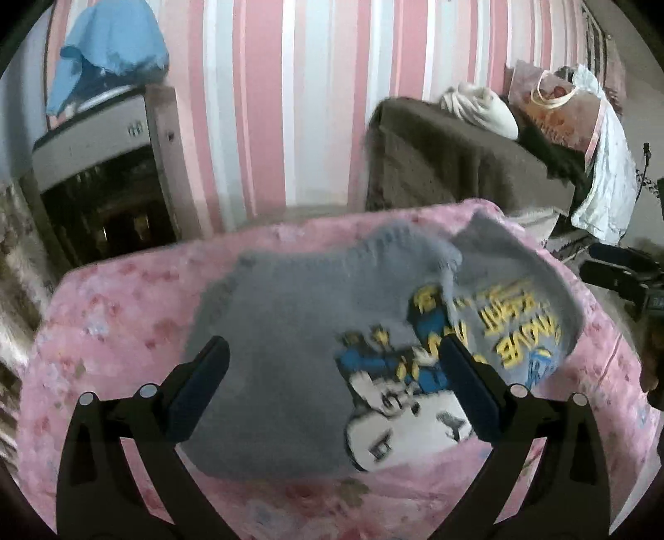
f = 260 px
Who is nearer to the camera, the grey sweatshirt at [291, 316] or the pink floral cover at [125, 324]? Closer: the grey sweatshirt
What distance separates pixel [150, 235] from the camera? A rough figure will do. About 0.52 m from the camera.
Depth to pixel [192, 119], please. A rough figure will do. The camera is 0.61 m from pixel [192, 119].
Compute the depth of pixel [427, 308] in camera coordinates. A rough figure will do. Looks like 0.20 m.
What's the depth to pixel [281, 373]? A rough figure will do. It's roughly 0.17 m from the lens.
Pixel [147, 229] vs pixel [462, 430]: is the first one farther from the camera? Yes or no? yes
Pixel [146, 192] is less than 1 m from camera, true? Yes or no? yes
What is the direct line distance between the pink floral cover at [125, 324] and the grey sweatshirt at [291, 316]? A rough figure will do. ~0.25 m
